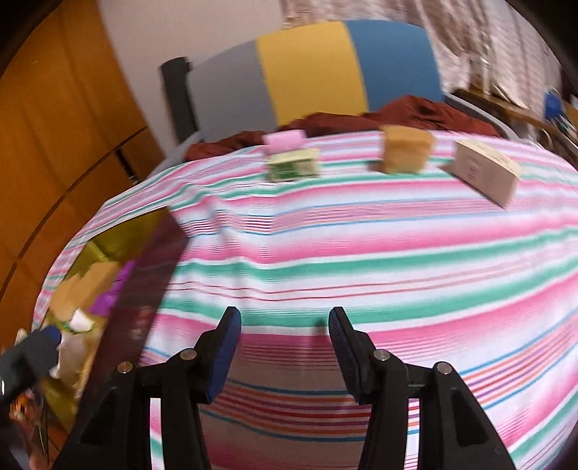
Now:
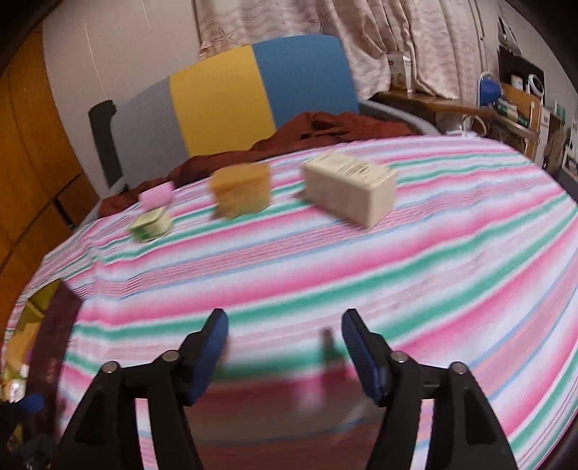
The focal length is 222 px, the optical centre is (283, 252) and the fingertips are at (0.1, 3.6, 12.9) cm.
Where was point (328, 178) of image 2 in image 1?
[482, 159]
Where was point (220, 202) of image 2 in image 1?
[386, 156]
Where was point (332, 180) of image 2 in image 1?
[485, 162]
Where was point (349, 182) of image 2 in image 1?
[498, 166]
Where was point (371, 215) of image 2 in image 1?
[508, 196]
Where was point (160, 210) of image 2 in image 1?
[312, 150]
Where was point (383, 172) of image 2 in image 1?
[516, 166]
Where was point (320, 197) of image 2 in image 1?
[467, 173]
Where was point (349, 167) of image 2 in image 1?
[493, 155]
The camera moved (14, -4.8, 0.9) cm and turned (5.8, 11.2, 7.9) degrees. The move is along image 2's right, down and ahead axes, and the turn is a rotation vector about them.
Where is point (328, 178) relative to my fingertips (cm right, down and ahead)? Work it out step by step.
Match in image 1: (482, 159)
Lens distortion: too large to triangulate
Depth by eye ~ 21.9 cm
Right of the camera ~ 4.7 cm
Down from the camera ~ -7.7 cm
From the fingertips = (right, down, depth) - fingertips = (4.7, -7.7, 21.9) - (0.1, 3.6, 12.9) = (4.6, -11.3, 9.0) cm
Would closing now pinch that exact spot? no
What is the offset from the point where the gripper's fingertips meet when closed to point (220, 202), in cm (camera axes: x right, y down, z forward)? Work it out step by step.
Match in image 1: (386, 156)
Lens distortion: too large to triangulate
Depth by eye ~ 25.1 cm
Right of the camera ~ -7.5 cm
Down from the camera ~ -6.0 cm
From the fingertips = (right, down, depth) - fingertips = (-7.5, -6.0, 25.1) - (0.1, 3.6, 12.9) = (-7.6, -9.6, 12.2) cm
Would closing now pinch that exact spot? no
